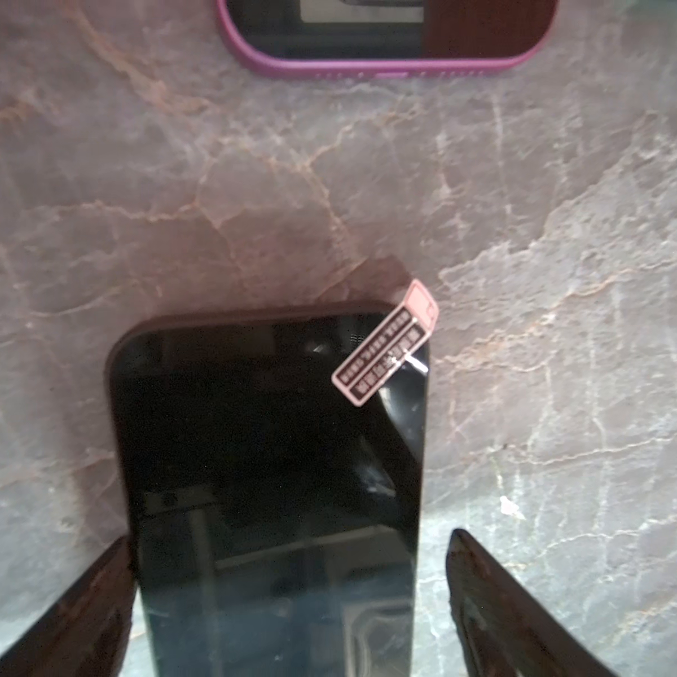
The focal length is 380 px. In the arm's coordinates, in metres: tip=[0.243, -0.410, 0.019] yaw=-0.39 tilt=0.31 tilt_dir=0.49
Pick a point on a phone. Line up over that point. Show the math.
Phone: at (298, 38)
Spot straight below the gripper: (281, 526)
Error right in the picture ≈ 0.003 m
Error up in the picture ≈ 0.107 m
Picture right, in the arm's axes = (cos(yaw), sin(yaw)) = (cos(-0.39), sin(-0.39)) = (0.925, -0.380)
Picture up, in the arm's axes = (-sin(yaw), cos(yaw)) = (0.380, 0.925)
Move = error right * picture right + error up * picture up = 0.003 * (0.925, -0.380) + 0.107 * (0.380, 0.925) = (0.043, 0.098) m
Goal = tip + move = (0.243, -0.410) + (0.043, 0.098) = (0.286, -0.312) m
Length of the move = sqrt(0.043^2 + 0.098^2) = 0.107 m
Lined up before the move (within 0.02 m)? 0.107 >= 0.02, so no
